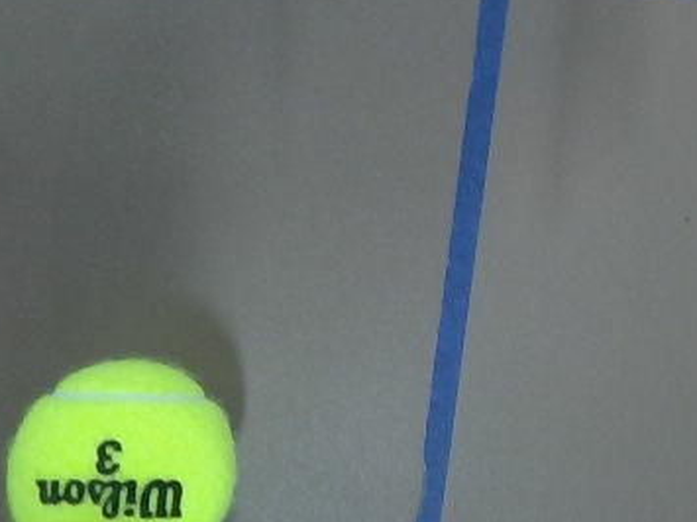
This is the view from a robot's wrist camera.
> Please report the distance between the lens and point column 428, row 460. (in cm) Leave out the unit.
33.7
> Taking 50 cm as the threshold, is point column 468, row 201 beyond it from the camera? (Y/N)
N
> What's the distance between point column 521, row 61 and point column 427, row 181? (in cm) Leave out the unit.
5.4
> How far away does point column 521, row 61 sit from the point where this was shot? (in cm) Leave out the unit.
31.9
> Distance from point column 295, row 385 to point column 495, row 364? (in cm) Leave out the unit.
7.4
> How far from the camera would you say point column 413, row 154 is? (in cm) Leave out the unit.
32.2
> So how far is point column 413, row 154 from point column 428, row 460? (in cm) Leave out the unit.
11.3
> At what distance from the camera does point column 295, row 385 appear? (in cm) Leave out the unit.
33.2
